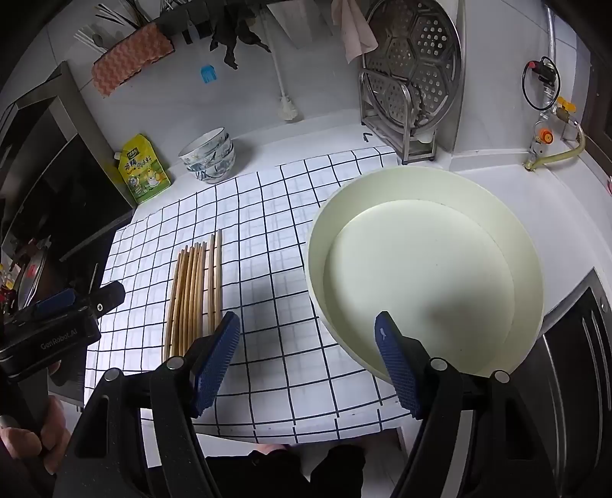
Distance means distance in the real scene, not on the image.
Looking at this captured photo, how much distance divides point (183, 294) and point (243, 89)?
0.460 meters

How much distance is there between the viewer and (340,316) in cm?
25.3

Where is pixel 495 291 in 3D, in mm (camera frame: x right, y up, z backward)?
(239, -39, -226)

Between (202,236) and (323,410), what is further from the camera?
(202,236)

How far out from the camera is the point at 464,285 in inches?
9.50

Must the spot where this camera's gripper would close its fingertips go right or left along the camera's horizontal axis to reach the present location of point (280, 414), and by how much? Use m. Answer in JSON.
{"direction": "left", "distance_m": 0.031}

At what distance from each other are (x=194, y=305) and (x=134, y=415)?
0.278 meters

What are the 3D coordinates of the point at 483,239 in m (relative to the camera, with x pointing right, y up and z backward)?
(0.254, 0.032, -0.269)

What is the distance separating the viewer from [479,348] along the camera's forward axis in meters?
0.196

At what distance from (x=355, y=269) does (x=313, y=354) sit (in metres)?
0.114

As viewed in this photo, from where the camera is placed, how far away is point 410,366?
0.074m

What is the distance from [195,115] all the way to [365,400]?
64.4 centimetres

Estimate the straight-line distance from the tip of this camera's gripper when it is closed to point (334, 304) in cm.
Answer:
13.7

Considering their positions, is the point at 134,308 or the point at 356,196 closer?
the point at 356,196

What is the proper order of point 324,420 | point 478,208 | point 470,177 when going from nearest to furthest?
point 324,420 → point 478,208 → point 470,177

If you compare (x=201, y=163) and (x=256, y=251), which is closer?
(x=256, y=251)

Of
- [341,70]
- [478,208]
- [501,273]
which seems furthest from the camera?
[341,70]

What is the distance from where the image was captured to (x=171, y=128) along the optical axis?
1.466ft

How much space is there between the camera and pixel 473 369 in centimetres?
18.5

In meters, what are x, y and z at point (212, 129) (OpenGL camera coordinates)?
(-0.237, 0.329, -0.486)

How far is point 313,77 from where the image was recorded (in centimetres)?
42.9

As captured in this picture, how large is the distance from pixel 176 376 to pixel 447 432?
0.088 metres

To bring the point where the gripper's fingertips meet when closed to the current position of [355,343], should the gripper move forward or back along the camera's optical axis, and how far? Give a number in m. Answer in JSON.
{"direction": "forward", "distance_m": 0.104}

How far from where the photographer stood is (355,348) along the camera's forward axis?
229 mm

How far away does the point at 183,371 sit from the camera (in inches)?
2.76

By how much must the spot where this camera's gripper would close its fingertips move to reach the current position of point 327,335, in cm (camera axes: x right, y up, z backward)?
(2.2, -5.1, -13.8)

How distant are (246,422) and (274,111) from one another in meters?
0.613
